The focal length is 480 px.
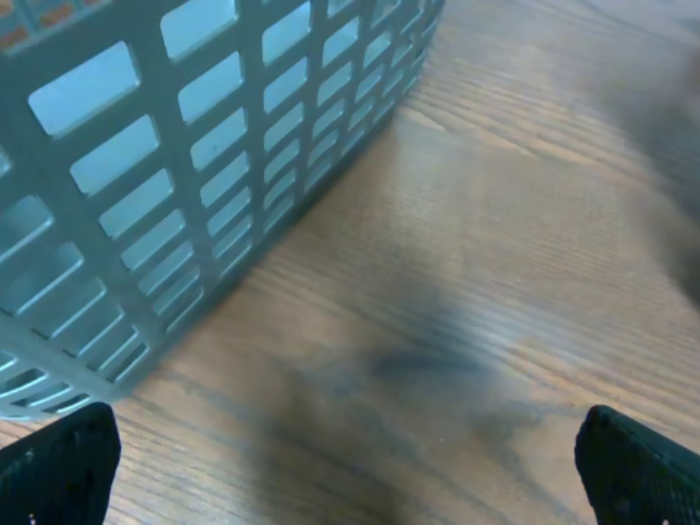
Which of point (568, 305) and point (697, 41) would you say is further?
point (697, 41)

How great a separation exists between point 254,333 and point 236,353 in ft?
0.049

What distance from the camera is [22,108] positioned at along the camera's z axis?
0.096 m

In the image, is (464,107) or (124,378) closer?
(124,378)

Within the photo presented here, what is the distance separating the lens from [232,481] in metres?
0.231

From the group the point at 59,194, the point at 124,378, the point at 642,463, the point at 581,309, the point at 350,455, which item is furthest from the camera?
the point at 581,309

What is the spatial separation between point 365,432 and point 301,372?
4.7cm

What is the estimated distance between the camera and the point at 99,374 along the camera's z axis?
194 mm

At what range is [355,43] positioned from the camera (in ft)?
0.674

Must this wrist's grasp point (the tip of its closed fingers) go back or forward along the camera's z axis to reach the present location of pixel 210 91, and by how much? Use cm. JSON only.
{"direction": "forward", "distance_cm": 6.1}

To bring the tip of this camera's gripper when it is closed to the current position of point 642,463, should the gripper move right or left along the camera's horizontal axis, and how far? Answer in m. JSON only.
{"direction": "right", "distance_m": 0.048}

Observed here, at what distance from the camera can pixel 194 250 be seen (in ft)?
0.650

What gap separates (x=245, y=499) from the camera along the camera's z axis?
227mm

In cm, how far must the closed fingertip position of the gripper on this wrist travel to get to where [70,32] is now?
9.8

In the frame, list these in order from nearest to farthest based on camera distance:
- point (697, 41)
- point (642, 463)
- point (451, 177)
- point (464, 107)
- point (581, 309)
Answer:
point (642, 463) → point (581, 309) → point (451, 177) → point (464, 107) → point (697, 41)

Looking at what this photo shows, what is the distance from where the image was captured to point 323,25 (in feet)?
0.571

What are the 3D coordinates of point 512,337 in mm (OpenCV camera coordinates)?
(97, 45, 283)

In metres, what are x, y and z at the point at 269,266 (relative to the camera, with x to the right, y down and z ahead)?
(-0.050, 0.002, 0.291)

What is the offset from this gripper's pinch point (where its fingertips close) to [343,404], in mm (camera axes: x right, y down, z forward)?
(-2, 42, 159)

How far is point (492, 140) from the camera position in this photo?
363mm

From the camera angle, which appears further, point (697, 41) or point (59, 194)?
point (697, 41)

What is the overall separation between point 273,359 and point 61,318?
5.00 inches

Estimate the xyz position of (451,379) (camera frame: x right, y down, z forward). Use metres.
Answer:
(0.057, 0.066, 0.266)

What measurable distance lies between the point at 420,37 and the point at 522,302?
0.562 ft

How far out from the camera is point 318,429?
0.809ft

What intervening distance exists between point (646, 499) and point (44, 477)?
96 mm

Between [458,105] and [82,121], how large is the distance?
0.321 m
